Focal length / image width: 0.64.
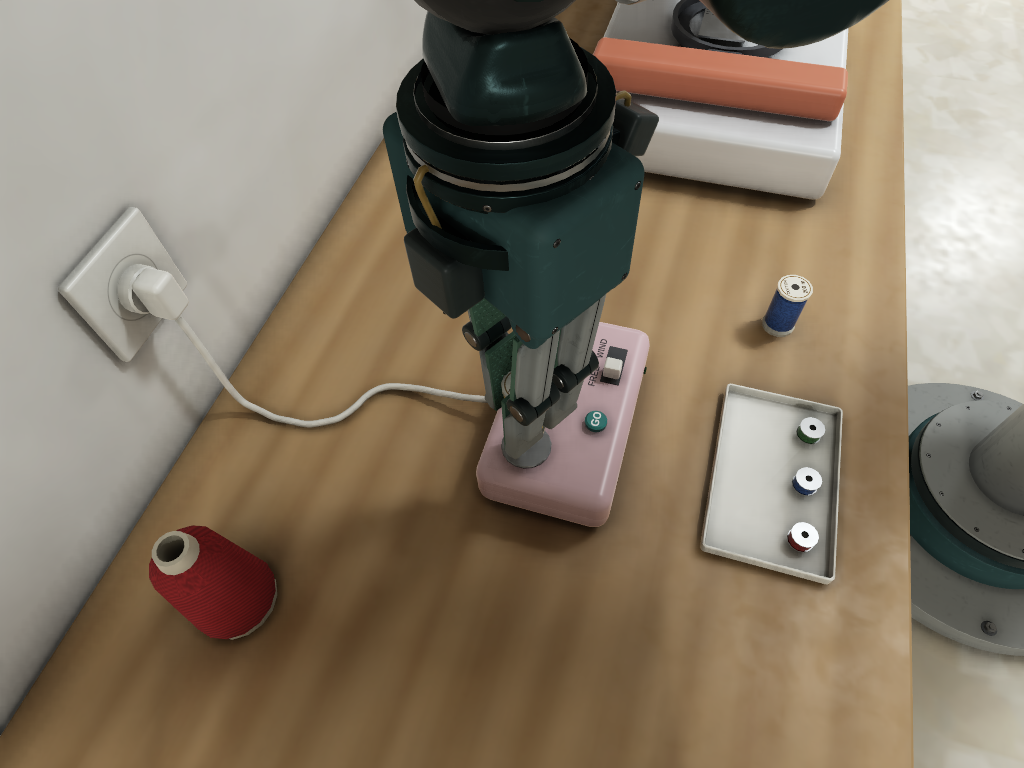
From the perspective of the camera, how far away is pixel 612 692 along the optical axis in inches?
18.91

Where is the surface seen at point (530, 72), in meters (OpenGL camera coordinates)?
(0.006, 0.108, -0.232)

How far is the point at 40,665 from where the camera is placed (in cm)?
50.6

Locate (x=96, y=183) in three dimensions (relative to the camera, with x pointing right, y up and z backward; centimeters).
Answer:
(-28.4, 13.7, -45.7)

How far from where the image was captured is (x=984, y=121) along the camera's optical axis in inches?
79.76

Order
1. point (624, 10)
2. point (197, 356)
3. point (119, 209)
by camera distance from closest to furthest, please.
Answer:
point (119, 209) → point (197, 356) → point (624, 10)

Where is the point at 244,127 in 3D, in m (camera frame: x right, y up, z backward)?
(-0.236, 0.226, -0.590)

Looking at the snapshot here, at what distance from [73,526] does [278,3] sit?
0.473 m

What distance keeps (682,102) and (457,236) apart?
1.806ft

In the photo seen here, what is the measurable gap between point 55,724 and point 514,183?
0.515m

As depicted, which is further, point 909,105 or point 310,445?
point 909,105

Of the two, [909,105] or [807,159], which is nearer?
[807,159]

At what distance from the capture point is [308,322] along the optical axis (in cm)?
68.1

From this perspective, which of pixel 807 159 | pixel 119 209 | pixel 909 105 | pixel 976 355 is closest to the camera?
pixel 119 209

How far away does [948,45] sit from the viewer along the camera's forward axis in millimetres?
2252

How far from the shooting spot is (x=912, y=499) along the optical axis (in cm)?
125.4

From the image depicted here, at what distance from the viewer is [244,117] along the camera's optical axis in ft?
1.926

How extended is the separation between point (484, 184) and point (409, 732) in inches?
15.42

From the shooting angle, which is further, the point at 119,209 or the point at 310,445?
the point at 310,445

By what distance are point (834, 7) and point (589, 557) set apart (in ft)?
1.343

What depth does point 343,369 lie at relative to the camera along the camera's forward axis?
64.7 centimetres

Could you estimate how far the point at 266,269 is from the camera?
2.200ft

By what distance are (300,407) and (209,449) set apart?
8.7cm
